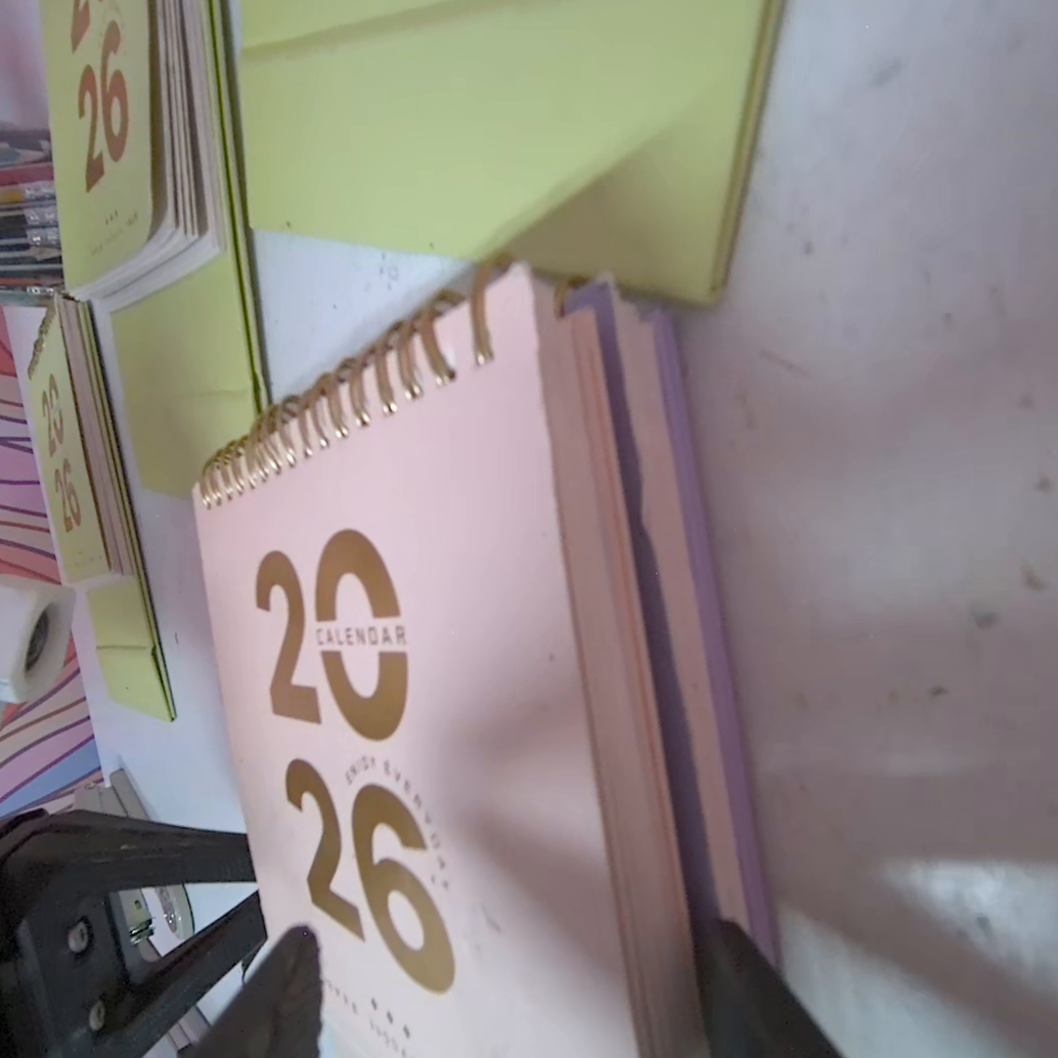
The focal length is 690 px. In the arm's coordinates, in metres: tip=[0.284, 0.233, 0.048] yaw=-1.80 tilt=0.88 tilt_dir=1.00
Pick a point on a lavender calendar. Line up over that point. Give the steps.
Lavender calendar: pixel (698, 649)
Going straight down, the gripper lands at: (545, 946)
Gap right in the image ≈ 0.009 m
Gap up in the image ≈ 0.039 m
Image right, in the arm's axes = (cos(yaw), sin(yaw)) = (cos(-1.80), sin(-1.80)) = (-0.227, -0.974)
Image up, in the arm's axes = (-sin(yaw), cos(yaw)) = (0.974, -0.227)
Move = gap right × image right + gap up × image up = 0.009 × (-0.227, -0.974) + 0.039 × (0.974, -0.227) = (0.036, -0.018) m
Goal = tip + move = (0.284, 0.233) + (0.036, -0.018) = (0.320, 0.215) m
Distance to move = √(0.036² + (-0.018)²) = 0.040 m
Lined up before the move (within 0.02 m)? 0.040 ≥ 0.02, so no
